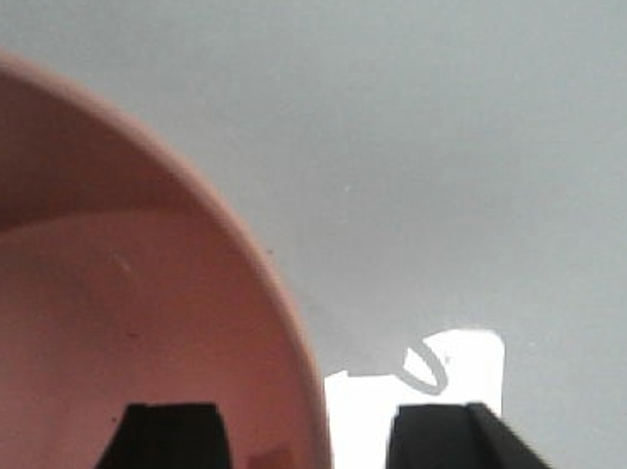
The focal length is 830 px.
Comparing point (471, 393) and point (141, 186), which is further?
point (471, 393)

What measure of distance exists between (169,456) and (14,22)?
0.106 m

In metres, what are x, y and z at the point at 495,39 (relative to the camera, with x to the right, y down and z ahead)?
(0.038, -0.041, 0.179)

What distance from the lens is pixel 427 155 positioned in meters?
0.182

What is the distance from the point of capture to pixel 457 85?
0.180 m

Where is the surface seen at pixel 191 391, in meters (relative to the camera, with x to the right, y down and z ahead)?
(-0.026, 0.034, 0.178)

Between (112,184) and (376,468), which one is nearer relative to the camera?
(112,184)

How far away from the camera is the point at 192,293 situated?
175 millimetres

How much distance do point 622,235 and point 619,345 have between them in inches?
1.00

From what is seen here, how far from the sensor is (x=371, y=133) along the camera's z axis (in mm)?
180

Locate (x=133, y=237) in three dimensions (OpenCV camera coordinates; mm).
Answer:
(-37, 1, 172)

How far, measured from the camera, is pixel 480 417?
10.6 centimetres

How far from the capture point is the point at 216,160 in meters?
0.179

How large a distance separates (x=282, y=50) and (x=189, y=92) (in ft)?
0.071

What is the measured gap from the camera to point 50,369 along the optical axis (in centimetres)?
17.5

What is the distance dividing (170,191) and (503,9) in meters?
0.079

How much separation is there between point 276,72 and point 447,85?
0.120 feet

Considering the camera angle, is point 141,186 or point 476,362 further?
point 476,362

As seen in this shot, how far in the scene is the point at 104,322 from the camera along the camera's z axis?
6.87 inches

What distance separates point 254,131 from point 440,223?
0.150ft

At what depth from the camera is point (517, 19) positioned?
17.9 cm
